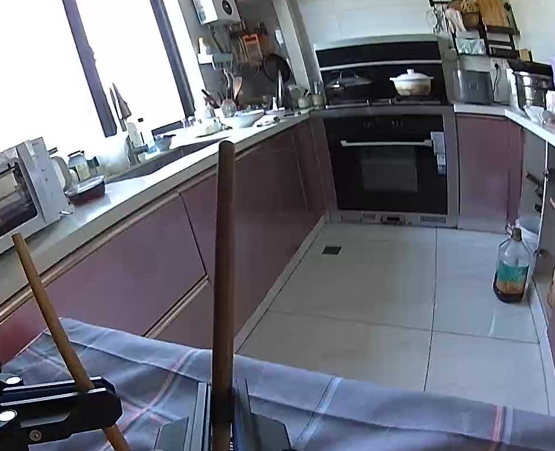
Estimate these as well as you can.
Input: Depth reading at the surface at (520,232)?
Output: 1.35 metres
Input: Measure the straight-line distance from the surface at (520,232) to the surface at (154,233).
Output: 1.51 metres
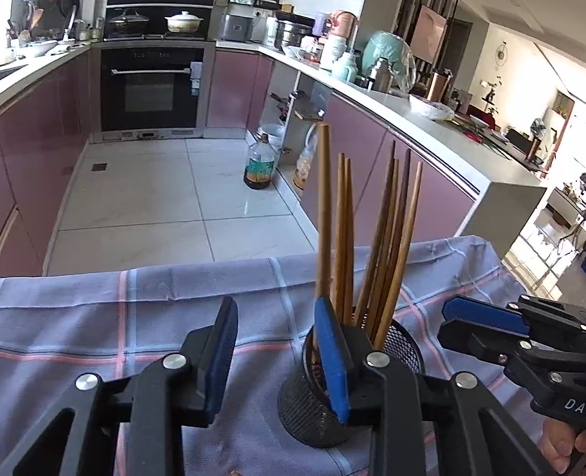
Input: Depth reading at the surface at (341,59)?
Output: 1.33 metres
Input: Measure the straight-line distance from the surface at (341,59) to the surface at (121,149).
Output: 1.61 metres
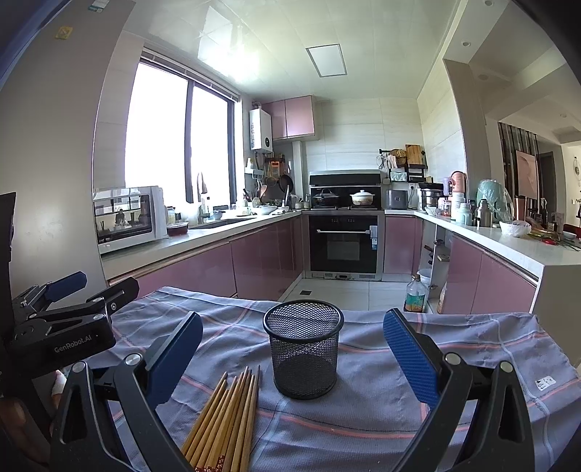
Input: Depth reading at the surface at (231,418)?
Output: 0.19 metres
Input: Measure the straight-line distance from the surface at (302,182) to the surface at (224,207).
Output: 1.10 metres
